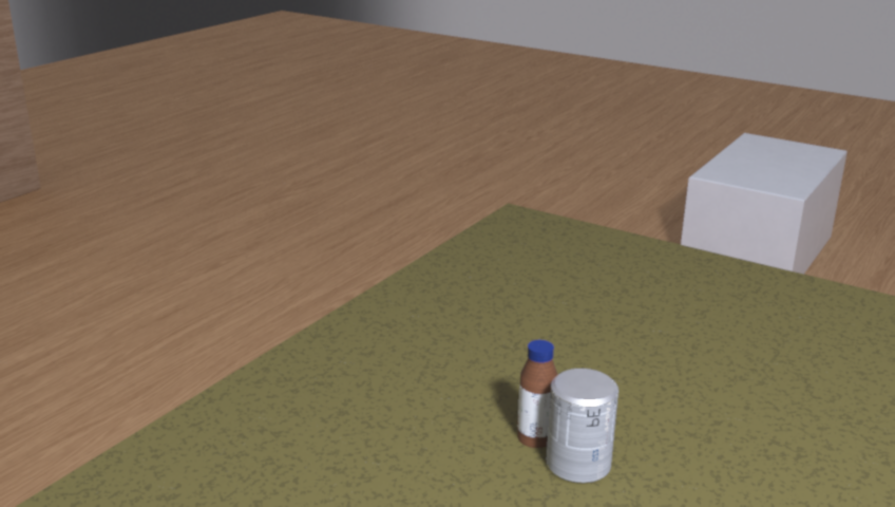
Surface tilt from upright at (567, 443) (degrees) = 0°
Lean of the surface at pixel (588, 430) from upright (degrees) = 0°
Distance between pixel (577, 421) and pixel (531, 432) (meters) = 0.103 m
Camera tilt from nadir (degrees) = 65°
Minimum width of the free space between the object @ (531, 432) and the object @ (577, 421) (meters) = 0.012 m
